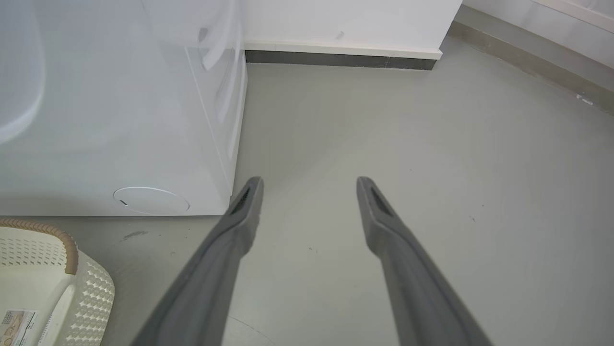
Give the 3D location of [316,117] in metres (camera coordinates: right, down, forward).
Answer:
(0.030, -0.156, 0.695)

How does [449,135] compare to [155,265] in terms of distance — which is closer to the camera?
[155,265]

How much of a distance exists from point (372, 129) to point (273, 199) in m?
0.35

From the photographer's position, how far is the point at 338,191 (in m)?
0.55

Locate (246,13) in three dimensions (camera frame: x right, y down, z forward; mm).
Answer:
(-184, -483, 720)

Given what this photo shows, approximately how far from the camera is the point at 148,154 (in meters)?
0.30

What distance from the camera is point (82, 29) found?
0.572ft

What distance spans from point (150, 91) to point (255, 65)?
0.68 metres

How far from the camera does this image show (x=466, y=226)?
0.52 metres

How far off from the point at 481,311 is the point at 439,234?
152 mm

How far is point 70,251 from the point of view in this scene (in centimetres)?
28.3

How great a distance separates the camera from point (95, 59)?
0.20 m

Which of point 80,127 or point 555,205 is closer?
point 80,127

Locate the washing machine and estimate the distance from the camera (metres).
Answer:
(120, 120), 0.252 metres

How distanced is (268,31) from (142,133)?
2.127 feet

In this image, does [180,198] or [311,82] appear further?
[311,82]

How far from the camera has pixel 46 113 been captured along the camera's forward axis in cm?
23.3

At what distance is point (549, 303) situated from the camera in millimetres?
434
